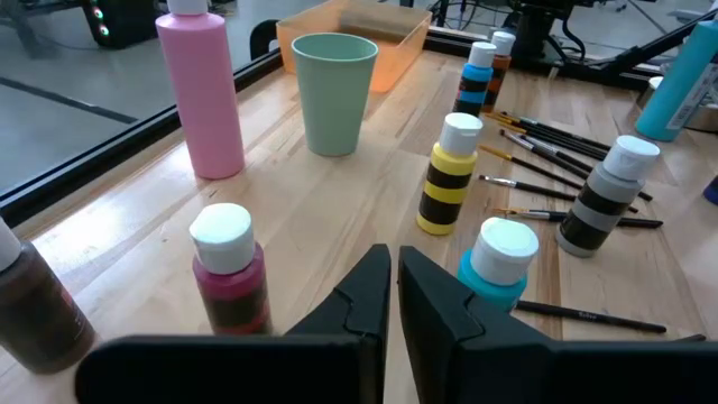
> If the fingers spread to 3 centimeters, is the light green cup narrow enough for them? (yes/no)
No
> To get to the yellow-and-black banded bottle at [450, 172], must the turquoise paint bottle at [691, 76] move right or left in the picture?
Left
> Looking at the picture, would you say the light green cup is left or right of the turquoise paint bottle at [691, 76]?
Left
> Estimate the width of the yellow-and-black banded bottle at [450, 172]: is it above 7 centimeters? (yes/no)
No
